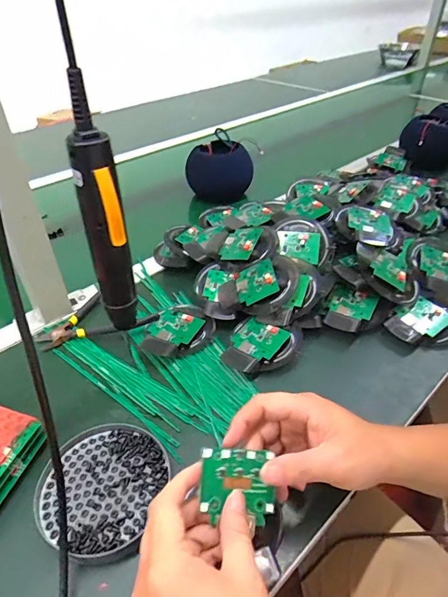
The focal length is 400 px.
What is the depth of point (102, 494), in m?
0.349
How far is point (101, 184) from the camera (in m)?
0.306
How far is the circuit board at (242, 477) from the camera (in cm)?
30.4
